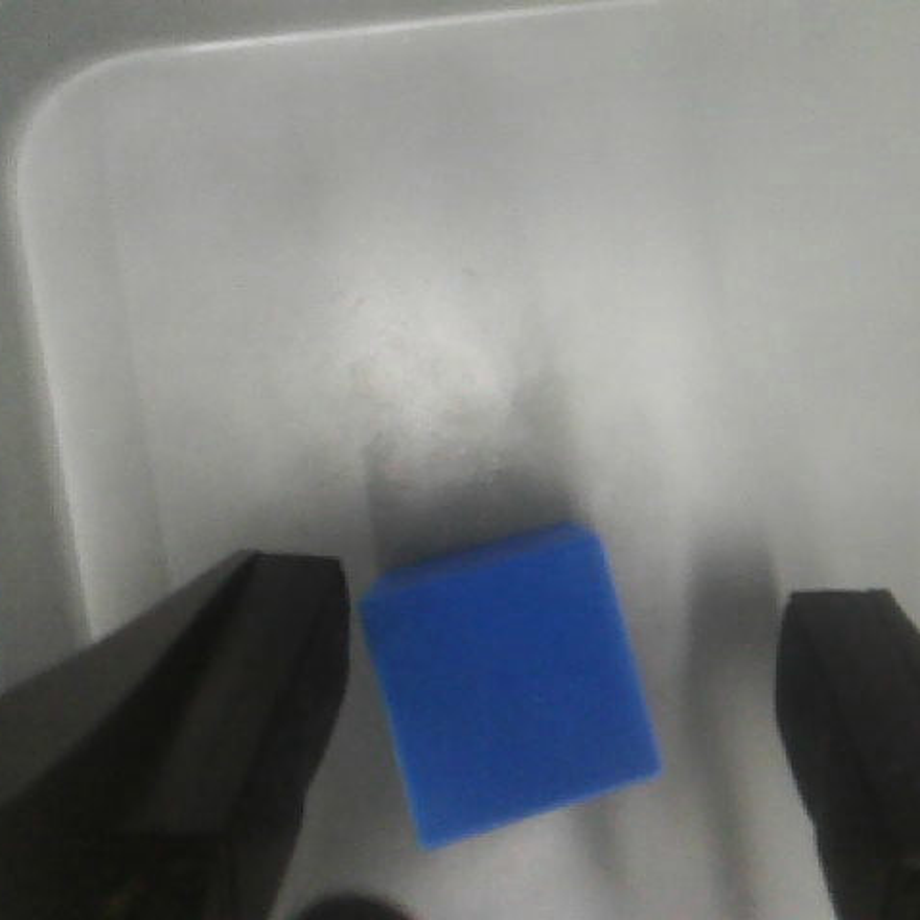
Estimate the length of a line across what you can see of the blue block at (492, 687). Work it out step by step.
Actual span ≈ 3.4 cm
Endpoints: (388, 716), (628, 651)
Span in the image = sqrt((628 - 388)^2 + (716 - 651)^2) = 249 px
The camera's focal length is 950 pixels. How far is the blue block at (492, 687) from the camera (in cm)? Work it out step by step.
Distance = focal length * actual span / span in the image = 950 * 3.4 / 249 = 13.0 cm
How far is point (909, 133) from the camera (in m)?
0.172
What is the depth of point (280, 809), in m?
0.094
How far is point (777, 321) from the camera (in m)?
0.167
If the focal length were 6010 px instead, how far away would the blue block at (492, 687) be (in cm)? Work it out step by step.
Distance = focal length * actual span / span in the image = 6010 * 3.4 / 249 = 82.1 cm
